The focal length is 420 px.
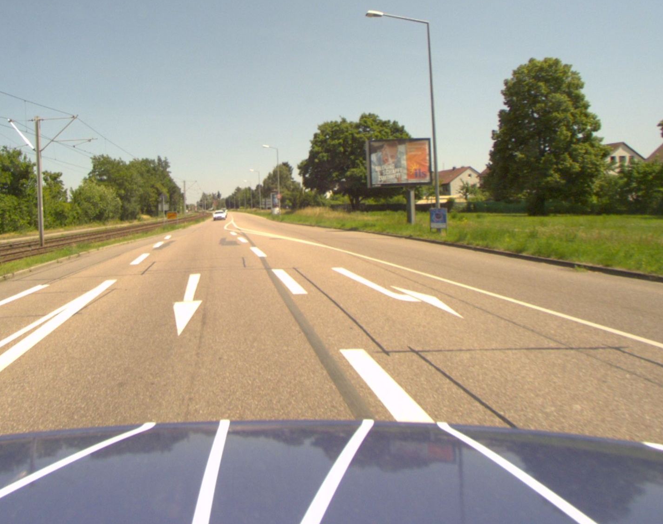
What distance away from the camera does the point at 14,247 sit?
21196 mm

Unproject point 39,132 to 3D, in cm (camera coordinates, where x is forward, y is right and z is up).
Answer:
(1973, -1605, 700)

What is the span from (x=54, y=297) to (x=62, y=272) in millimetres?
4137

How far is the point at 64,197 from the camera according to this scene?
43479 millimetres

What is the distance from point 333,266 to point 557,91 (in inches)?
1560

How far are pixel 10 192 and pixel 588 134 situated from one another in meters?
53.1

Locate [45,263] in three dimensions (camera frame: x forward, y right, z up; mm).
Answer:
(12475, -9529, -169)

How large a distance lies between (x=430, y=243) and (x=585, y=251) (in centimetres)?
659

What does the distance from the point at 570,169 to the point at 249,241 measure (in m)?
33.7

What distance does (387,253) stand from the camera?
15983 millimetres

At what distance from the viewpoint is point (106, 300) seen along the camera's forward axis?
7.70 metres

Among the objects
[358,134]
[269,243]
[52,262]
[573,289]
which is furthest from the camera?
[358,134]

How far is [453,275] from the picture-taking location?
1136 centimetres

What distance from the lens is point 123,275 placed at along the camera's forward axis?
35.0 ft

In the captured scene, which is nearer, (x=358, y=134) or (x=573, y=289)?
(x=573, y=289)

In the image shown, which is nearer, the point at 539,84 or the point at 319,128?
the point at 539,84

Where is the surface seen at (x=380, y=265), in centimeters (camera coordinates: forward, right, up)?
(1277, 120, -5)

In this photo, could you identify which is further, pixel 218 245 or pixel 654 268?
pixel 218 245

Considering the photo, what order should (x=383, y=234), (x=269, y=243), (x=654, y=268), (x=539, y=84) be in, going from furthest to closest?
(x=539, y=84) > (x=383, y=234) > (x=269, y=243) > (x=654, y=268)

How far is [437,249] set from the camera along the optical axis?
56.8 feet

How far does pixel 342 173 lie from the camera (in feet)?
200

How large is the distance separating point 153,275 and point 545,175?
42.5 meters

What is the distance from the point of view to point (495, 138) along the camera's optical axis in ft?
147
